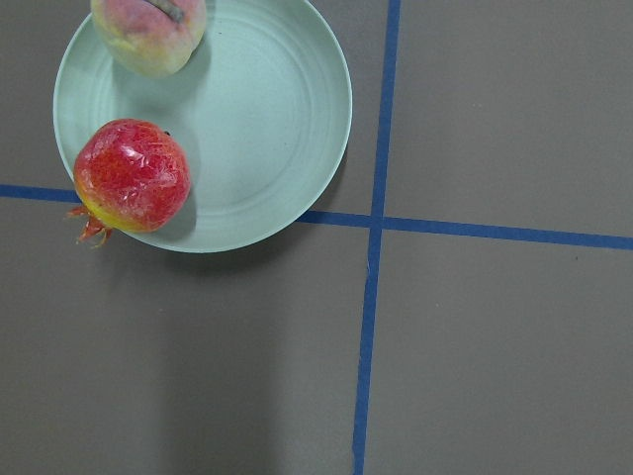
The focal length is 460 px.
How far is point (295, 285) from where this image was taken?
37.6 cm

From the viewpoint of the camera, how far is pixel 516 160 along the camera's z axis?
15.08 inches

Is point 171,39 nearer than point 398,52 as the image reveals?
Yes

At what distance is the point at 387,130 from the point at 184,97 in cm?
17.1

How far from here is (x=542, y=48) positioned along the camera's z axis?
38.9 cm

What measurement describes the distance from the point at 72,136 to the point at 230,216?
0.449ft

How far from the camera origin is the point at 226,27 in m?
0.381

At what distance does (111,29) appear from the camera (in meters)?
0.309

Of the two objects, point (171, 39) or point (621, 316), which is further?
point (621, 316)

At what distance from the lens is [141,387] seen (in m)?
0.369

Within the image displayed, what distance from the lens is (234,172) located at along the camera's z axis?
0.375 m

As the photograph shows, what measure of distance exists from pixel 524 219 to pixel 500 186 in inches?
1.32

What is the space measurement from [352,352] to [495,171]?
0.192 m

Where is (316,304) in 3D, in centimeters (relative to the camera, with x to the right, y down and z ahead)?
(0.0, 5.6, 37.5)

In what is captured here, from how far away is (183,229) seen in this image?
1.188ft

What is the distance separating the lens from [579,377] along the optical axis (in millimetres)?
373

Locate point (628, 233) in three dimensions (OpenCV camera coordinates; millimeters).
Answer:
(261, -2, 380)

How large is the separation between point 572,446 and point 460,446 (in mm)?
92

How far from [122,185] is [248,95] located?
13.5 cm

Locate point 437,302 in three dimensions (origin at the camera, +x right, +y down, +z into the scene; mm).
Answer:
(100, 55, 376)
